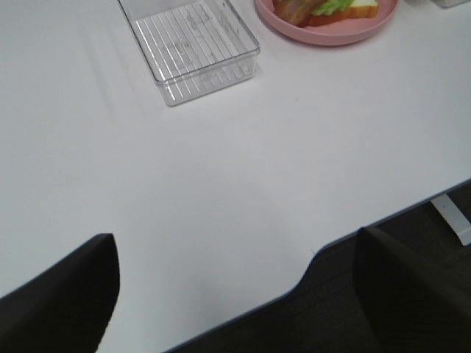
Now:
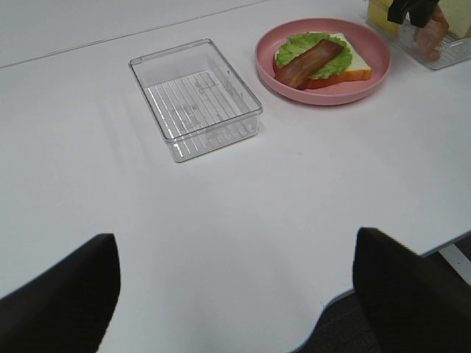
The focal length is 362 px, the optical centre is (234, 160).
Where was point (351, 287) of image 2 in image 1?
[342, 236]
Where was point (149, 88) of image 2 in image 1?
[136, 21]
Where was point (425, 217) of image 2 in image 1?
[420, 167]
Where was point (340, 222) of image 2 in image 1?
[335, 171]
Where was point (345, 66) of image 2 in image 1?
[350, 1]
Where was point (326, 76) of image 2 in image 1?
[329, 12]
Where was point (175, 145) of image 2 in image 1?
[167, 87]
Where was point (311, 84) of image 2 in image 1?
[313, 20]
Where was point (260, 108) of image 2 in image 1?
[257, 48]
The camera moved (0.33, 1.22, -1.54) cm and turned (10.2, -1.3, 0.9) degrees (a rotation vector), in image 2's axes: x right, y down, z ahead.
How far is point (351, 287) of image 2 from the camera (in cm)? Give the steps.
Match in image 1: (342, 236)
Lens distortion: small
With the camera's turn undone = (342, 236) rotated by (-10.2, 1.3, -0.9) degrees = (359, 306)
Shift in y = 306 - 287 = 19 px
Pixels from centre = 306 - 160 = 146 px
Depth = (focal length × move down - pixels from centre × move ahead) / shift = (362 × 1.22 - 146 × (-1.54)) / 19 = (441.64 - (-224.84)) / 19 = 666.48 / 19 = 35.1 cm
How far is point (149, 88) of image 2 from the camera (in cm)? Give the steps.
Match in image 1: (136, 21)
Lens distortion: small
With the camera's turn undone = (136, 21) rotated by (-10.2, 1.3, -0.9) degrees = (148, 93)
Shift in y = 93 - 88 = 5 px, too small to triangulate
Depth ≈ 57.3 cm
